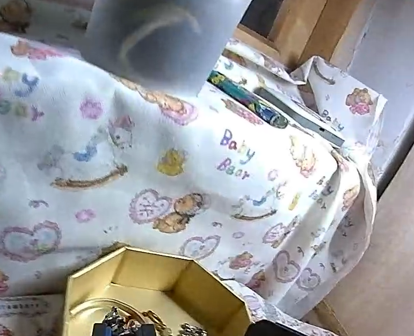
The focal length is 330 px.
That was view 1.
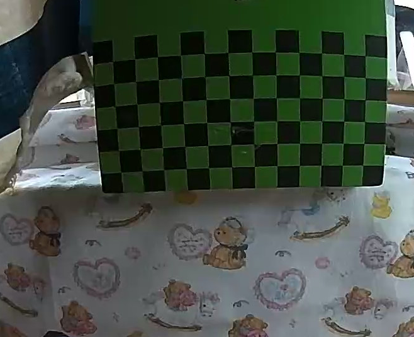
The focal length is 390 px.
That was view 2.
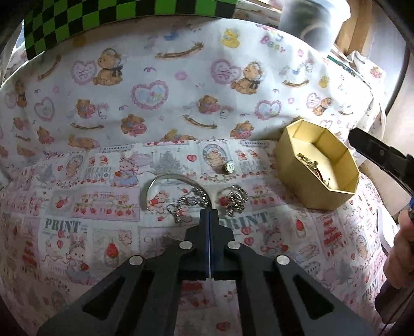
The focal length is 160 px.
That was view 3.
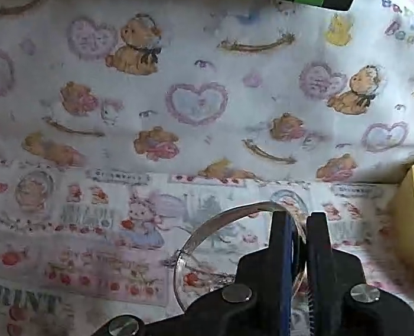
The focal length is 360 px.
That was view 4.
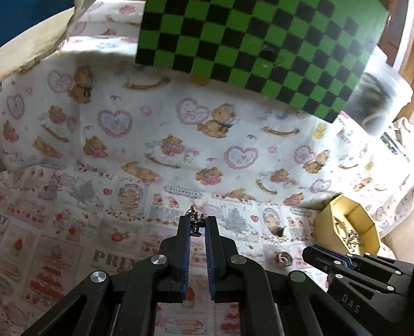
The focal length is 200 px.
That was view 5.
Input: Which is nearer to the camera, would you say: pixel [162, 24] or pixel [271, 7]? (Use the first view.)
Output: pixel [162, 24]
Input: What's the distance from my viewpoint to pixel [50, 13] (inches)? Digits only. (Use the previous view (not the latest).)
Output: 6.6
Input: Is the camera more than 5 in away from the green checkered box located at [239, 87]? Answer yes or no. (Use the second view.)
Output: Yes
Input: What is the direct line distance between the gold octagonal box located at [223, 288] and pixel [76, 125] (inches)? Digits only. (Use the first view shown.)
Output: 5.8
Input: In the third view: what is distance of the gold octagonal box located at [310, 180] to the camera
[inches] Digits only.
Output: 5.4
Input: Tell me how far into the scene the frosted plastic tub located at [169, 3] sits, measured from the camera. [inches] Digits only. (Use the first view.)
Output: 6.1
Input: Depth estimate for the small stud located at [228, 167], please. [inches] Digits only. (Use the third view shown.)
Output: 6.6
